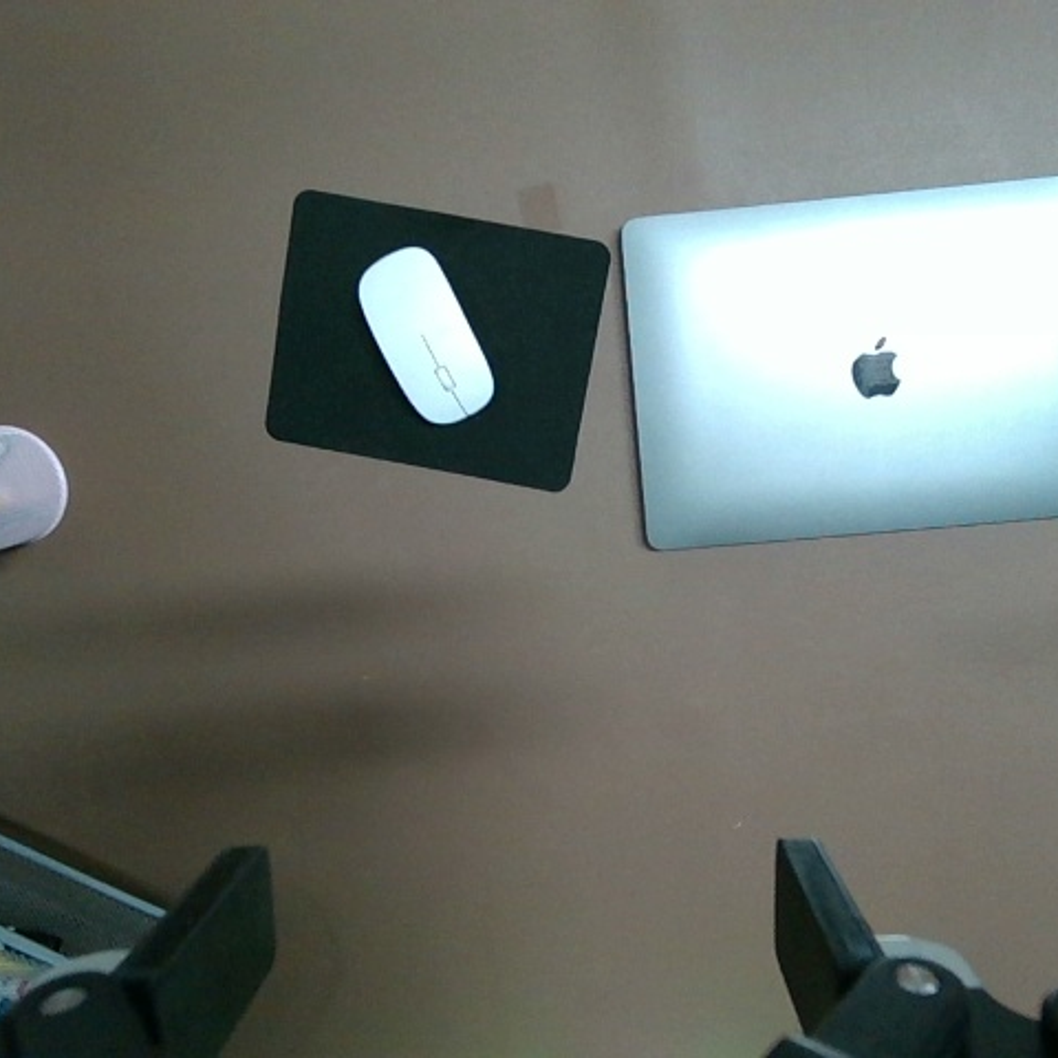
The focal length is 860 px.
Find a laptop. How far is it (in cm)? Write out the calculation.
Pixel: (871, 362)
Edge pixels: (866, 196), (894, 530)
Size in pixels = √((894 - 866)² + (530 - 196)²) = 335 px
Actual size ≈ 20.9 cm
Depth = focal length × actual size / size in pixels = 860 × 20.9 / 335 = 53.7 cm
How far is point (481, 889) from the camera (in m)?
0.61
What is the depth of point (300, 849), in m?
0.61
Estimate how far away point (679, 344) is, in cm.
54.0
